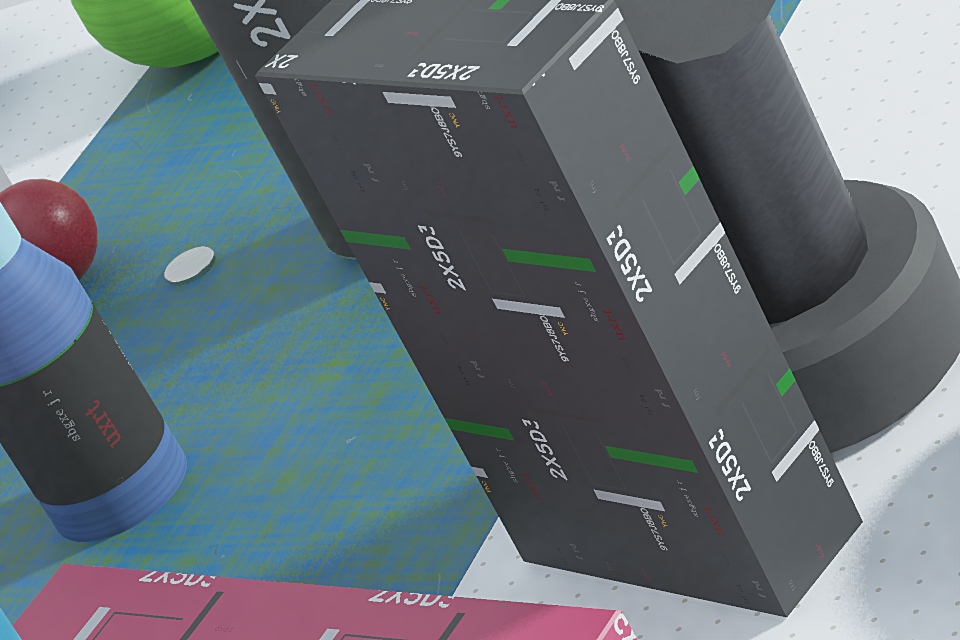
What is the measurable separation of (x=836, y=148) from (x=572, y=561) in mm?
184

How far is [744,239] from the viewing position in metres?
0.839

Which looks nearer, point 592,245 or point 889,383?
point 592,245

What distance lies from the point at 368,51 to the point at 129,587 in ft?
0.606

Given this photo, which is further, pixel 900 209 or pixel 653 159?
pixel 900 209

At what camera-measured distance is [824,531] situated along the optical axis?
2.687 ft

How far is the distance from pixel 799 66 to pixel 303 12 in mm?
159

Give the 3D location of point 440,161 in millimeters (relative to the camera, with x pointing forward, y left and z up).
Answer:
(770, 9, 37)

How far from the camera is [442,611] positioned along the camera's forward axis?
813 millimetres

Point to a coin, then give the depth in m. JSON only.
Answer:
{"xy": [189, 266], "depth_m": 1.088}

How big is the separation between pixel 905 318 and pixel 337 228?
24.6 cm

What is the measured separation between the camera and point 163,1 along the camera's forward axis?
117.5 cm

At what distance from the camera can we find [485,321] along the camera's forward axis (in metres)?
0.806

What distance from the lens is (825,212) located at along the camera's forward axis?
0.845 metres

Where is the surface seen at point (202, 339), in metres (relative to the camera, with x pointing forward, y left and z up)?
(1.050, 0.089, -0.006)

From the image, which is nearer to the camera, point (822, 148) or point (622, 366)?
point (622, 366)

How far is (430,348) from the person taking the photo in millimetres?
832

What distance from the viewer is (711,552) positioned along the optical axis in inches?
32.03
